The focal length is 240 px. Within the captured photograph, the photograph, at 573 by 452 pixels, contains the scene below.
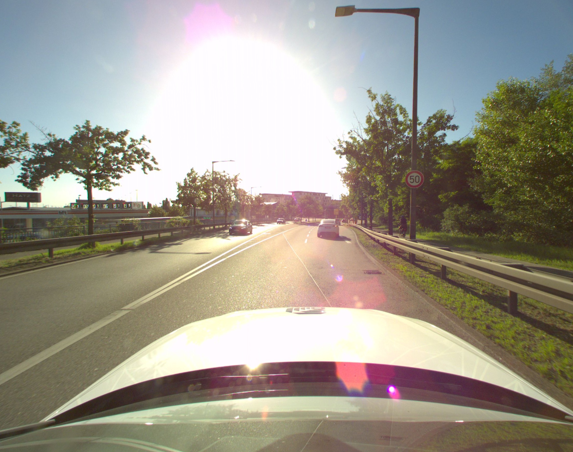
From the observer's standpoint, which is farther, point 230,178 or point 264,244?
point 230,178

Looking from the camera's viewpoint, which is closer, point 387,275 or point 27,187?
point 387,275

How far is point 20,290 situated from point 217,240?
12.1m

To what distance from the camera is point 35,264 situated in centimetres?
821

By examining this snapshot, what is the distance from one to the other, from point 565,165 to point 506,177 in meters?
2.81

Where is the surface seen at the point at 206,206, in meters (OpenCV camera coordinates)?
(-12.11, -2.98, 37.29)

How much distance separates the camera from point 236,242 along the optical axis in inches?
633

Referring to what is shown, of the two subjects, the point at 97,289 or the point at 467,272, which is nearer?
the point at 467,272

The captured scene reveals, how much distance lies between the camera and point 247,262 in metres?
8.83

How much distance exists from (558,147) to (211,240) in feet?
59.1

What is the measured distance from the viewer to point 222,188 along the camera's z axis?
36.0m

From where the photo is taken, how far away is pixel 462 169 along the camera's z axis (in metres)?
20.5

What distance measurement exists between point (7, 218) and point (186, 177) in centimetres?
1946

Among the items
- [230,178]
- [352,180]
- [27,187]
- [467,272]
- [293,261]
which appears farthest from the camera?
[230,178]

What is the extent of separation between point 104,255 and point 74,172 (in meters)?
4.63

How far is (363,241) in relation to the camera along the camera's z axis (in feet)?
49.7

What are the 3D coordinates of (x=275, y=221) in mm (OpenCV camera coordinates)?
(-3508, -1407, 77066)

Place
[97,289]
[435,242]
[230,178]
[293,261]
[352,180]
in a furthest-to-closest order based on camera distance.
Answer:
[230,178], [352,180], [435,242], [293,261], [97,289]

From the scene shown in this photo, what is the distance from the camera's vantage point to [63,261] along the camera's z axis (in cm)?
899

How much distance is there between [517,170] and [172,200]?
24.5m

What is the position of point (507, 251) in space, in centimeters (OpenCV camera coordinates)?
(866, 100, 888)

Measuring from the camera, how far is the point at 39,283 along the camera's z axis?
627 cm

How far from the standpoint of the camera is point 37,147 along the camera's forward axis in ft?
34.2
